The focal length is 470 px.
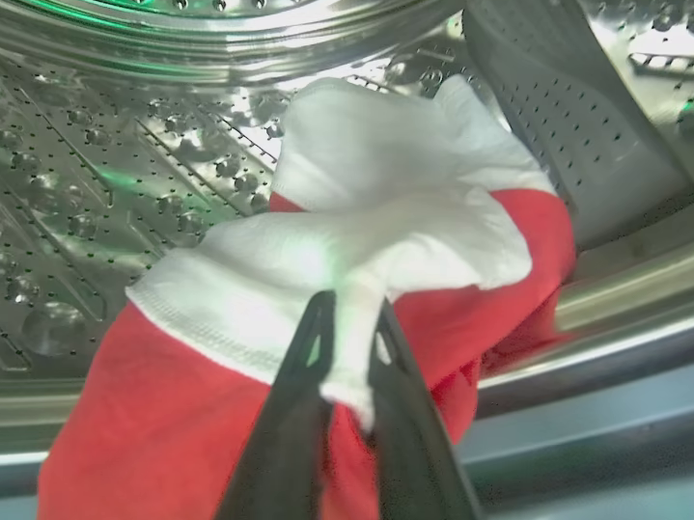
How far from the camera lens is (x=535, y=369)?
10.7 centimetres

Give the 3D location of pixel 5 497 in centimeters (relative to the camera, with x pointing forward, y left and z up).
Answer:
(12.6, 9.3, -6.5)

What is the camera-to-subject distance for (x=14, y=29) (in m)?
0.29

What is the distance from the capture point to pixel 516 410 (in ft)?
0.35

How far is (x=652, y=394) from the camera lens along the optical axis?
9.2cm

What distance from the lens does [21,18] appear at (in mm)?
292

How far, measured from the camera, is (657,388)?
91 millimetres

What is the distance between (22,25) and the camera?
293mm

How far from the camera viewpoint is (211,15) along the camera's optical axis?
32.0 cm

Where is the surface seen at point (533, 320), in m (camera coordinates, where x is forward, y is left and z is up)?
(0.125, -0.050, -0.016)

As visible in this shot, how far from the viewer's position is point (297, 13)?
32.5cm
